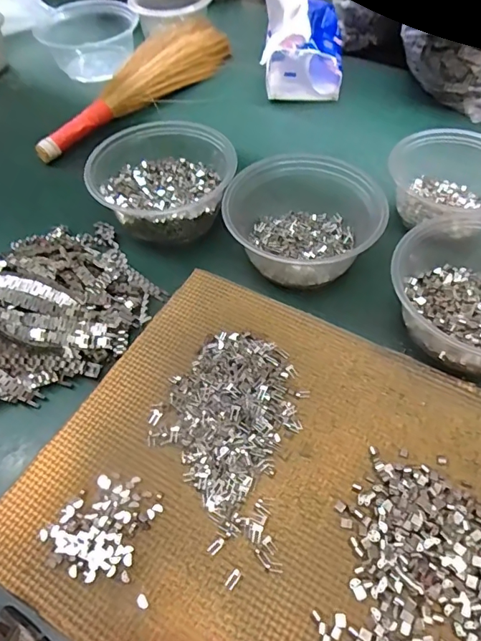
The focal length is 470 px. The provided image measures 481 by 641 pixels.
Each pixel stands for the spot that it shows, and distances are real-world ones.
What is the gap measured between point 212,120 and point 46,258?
0.943 feet

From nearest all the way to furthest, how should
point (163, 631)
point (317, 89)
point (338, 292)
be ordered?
point (163, 631) < point (338, 292) < point (317, 89)

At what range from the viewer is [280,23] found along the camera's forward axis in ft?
1.936

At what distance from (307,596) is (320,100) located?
54.2cm

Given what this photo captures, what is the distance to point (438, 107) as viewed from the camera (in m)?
0.561

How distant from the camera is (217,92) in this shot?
2.005ft

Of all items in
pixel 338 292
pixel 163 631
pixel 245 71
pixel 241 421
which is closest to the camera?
pixel 163 631

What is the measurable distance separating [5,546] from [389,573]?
0.750ft

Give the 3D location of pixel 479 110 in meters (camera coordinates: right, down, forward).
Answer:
(0.280, -0.246, 0.546)

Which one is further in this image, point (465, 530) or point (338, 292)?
point (338, 292)

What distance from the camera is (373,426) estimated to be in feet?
1.070

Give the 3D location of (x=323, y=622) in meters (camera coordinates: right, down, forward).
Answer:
(0.045, 0.165, 0.256)

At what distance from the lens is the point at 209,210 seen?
0.422m

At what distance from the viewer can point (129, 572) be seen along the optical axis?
0.274 metres

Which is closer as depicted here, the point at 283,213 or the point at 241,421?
the point at 241,421

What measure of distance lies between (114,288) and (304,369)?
17.1 cm

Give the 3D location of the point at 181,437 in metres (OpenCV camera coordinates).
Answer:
(-0.040, 0.080, 0.318)

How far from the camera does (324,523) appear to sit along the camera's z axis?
0.944 feet

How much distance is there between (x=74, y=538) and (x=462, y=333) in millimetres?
300

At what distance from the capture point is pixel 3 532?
289mm

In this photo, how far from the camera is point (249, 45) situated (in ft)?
2.245

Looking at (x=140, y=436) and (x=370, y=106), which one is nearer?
(x=140, y=436)

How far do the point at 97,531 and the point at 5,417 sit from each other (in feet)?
0.402
